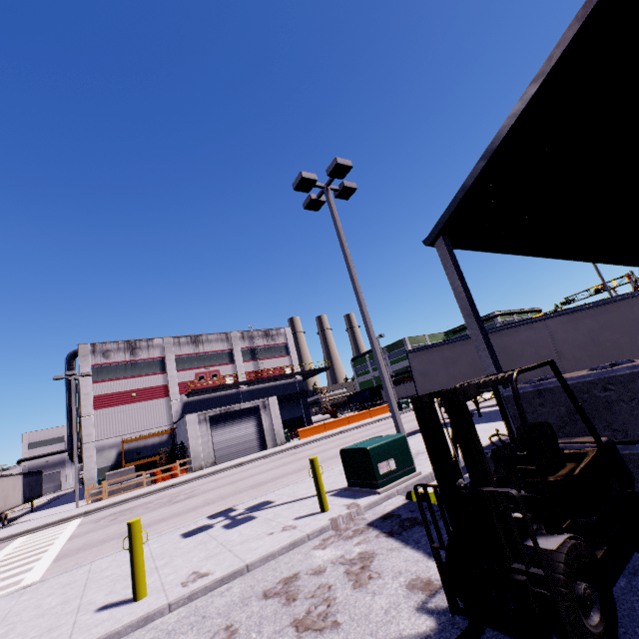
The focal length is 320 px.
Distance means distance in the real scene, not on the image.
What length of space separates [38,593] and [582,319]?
1778 centimetres

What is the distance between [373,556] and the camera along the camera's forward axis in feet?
16.4

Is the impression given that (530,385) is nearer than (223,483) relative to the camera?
Yes

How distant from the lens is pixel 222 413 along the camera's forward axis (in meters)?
30.8

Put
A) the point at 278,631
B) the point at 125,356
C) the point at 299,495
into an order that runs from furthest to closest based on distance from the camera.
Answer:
the point at 125,356, the point at 299,495, the point at 278,631

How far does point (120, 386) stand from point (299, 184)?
108 ft

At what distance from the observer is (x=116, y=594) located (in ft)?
18.9

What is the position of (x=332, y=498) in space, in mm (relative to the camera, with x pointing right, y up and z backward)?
(348, -4632, -8258)

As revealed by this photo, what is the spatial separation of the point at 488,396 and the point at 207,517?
2667cm

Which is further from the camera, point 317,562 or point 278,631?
point 317,562

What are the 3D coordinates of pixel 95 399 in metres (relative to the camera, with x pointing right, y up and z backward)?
(-22.78, -8.17, -32.47)

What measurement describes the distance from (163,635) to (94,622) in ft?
4.93

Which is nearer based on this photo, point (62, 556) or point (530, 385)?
point (530, 385)

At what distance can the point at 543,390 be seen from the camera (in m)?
5.04

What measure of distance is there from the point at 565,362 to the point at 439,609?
488 inches

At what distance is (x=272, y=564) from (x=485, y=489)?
4.65 metres

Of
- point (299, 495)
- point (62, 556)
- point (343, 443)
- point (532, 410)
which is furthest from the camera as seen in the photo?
point (343, 443)

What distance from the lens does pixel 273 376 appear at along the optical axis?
1558 inches

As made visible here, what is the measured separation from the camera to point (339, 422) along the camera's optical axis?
119 feet

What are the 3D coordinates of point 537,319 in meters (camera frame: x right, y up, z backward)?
(9.04, -0.02, -13.24)

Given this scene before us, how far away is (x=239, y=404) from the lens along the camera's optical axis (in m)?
31.5

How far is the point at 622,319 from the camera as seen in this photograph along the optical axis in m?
11.1

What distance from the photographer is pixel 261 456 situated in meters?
26.3
